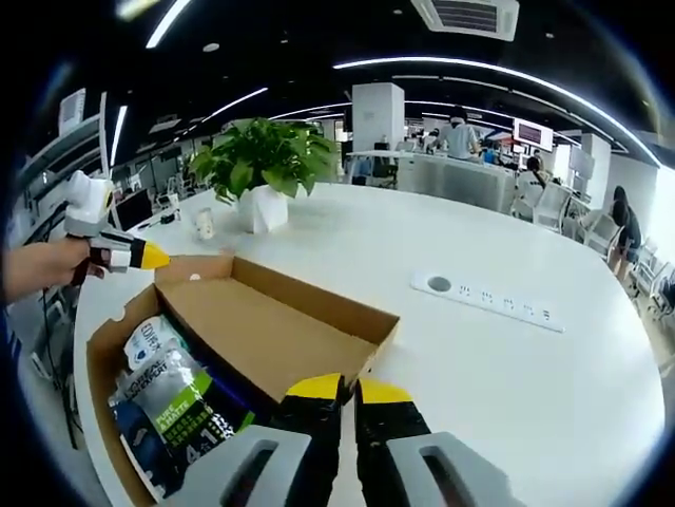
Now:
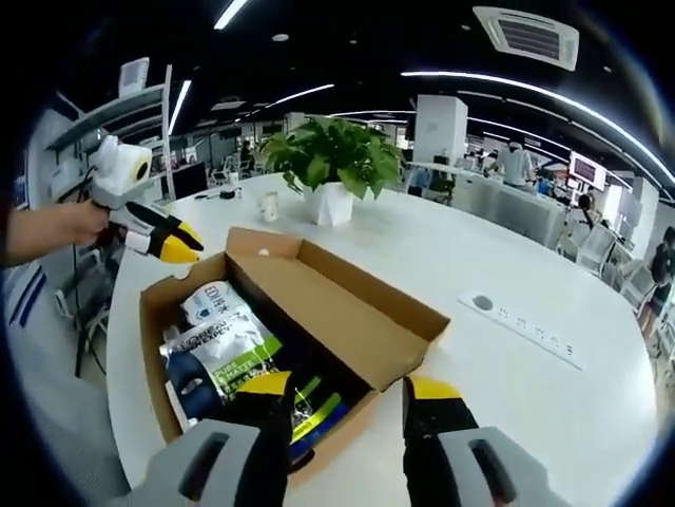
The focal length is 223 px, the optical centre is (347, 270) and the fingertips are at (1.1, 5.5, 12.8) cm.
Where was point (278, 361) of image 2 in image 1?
[211, 399]
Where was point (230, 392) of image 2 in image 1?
[173, 438]
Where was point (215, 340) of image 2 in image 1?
[152, 384]
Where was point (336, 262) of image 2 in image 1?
[269, 275]
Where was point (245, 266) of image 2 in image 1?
[171, 298]
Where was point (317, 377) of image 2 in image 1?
[251, 412]
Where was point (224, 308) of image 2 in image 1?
[157, 347]
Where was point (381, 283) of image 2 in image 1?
[319, 291]
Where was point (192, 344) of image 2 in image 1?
[133, 392]
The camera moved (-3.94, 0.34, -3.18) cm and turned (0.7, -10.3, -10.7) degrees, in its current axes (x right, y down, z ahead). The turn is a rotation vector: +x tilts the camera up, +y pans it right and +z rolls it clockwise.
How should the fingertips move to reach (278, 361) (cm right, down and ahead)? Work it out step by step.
Same point in image 1: (211, 399)
Lens distortion: too large to triangulate
Estimated depth ≈ 18.1 cm
Right of the camera ≈ -6.1 cm
Down from the camera ≈ 8.1 cm
From the fingertips = (right, down, depth) - fingertips = (-6.1, 8.1, 18.1) - (1.1, 5.5, 12.8) = (-7.2, 2.6, 5.3) cm
If I closed now, would that point be between the fingertips? no
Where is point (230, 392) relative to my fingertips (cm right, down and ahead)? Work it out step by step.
Same point in image 1: (173, 438)
Lens distortion: too large to triangulate
Estimated depth ≈ 14.6 cm
Right of the camera ≈ -9.6 cm
Down from the camera ≈ 10.0 cm
From the fingertips = (right, down, depth) - fingertips = (-9.6, 10.0, 14.6) - (1.1, 5.5, 12.8) = (-10.7, 4.5, 1.8) cm
If I closed now, would that point be between the fingertips? no
